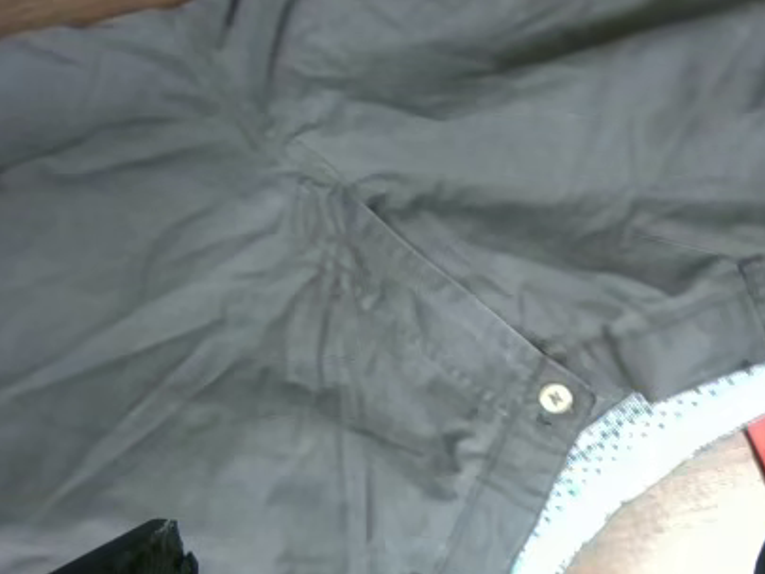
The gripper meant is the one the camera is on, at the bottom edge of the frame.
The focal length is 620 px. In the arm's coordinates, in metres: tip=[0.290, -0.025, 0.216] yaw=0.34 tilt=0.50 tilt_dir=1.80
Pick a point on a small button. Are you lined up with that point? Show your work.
Small button: pixel (554, 397)
Where the gripper would land: (447, 425)
Gap right in the image ≈ 0.056 m
Gap up in the image ≈ 0.015 m
Image right, in the arm's axes = (cos(yaw), sin(yaw)) = (cos(0.34), sin(0.34)) = (0.943, 0.333)
Image up, in the arm's axes = (-sin(yaw), cos(yaw)) = (-0.333, 0.943)
Move = gap right · image right + gap up · image up = 0.056 · (0.943, 0.333) + 0.015 · (-0.333, 0.943) = (0.048, 0.033) m
New position = tip + move = (0.290, -0.025) + (0.048, 0.033) = (0.338, 0.008) m
Length of the move = √(0.048² + 0.033²) = 0.058 m
Lined up (within 0.02 m)? 0.058 ≥ 0.02, so no
